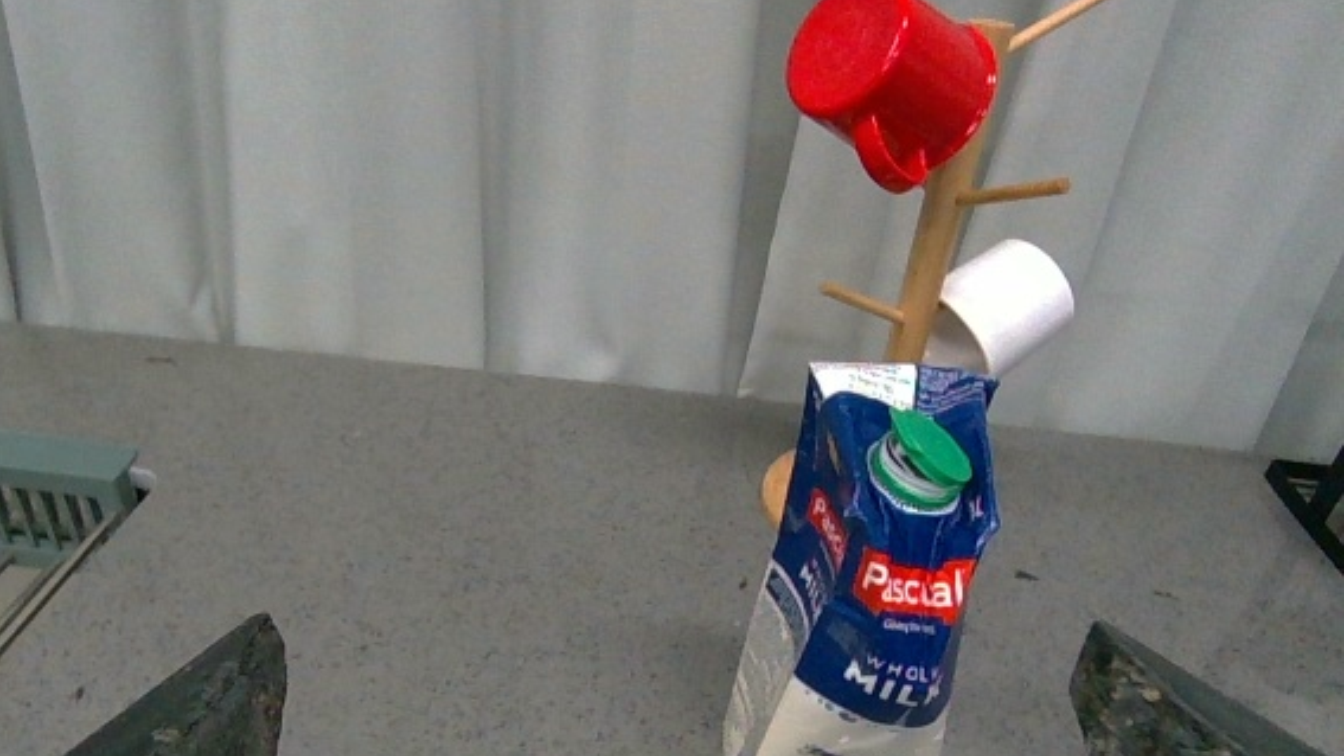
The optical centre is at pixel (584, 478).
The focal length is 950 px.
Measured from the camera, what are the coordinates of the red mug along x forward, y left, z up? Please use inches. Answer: (15.8, -5.2, 6.8)
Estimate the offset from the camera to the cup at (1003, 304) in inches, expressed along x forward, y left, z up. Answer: (20.3, -9.0, 3.8)
